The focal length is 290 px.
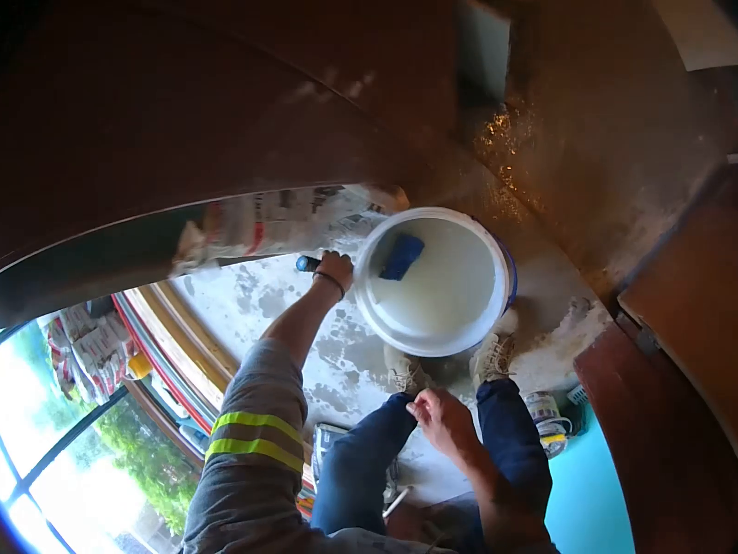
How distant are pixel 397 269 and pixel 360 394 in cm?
64.7

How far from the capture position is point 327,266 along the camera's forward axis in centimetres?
58.1

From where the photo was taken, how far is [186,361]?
45.08 inches

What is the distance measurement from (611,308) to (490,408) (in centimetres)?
53.8

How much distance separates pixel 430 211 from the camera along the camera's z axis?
19.36 inches

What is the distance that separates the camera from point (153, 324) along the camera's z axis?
1.16 m

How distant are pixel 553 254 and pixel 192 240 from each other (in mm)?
823

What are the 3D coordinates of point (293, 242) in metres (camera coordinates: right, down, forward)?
(-0.144, -0.066, 0.527)

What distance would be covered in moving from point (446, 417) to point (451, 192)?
565mm

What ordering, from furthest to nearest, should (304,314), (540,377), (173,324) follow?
(173,324), (540,377), (304,314)

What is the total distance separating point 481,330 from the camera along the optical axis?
20.82 inches

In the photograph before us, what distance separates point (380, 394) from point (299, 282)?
0.51m

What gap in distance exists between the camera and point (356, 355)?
3.226 ft

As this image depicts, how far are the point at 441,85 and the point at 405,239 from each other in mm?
315

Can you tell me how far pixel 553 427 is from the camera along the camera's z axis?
63.0cm

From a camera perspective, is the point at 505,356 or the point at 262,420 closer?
the point at 262,420

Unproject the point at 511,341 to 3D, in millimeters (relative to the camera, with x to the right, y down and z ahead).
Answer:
(400, 180, 718)

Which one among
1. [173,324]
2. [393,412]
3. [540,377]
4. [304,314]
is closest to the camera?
[304,314]

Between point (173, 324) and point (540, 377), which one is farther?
point (173, 324)

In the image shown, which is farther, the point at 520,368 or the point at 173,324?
the point at 173,324

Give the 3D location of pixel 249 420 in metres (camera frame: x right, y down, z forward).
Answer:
(-0.120, 0.139, 0.237)

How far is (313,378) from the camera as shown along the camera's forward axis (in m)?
1.07

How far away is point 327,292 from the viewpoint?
533 mm
